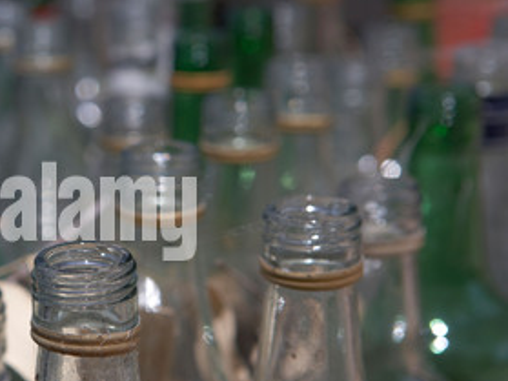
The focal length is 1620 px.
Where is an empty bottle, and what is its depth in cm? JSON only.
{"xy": [308, 360], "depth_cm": 48.9}
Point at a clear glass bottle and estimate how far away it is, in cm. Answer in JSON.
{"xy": [177, 319], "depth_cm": 54.2}
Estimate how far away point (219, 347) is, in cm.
57.2
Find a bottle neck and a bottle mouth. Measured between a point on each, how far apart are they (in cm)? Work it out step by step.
Bottle neck: at (392, 308), depth: about 54.8 cm
Bottle mouth: at (312, 234), depth: about 45.7 cm
Gap across the image: about 4.7 cm
Depth gap = 54.8 - 45.7 = 9.1 cm
Distance = sqrt(gap across the image^2 + depth gap^2) = sqrt(4.7^2 + 9.1^2) = 10.2 cm
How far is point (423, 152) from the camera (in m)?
0.607
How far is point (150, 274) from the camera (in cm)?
52.6
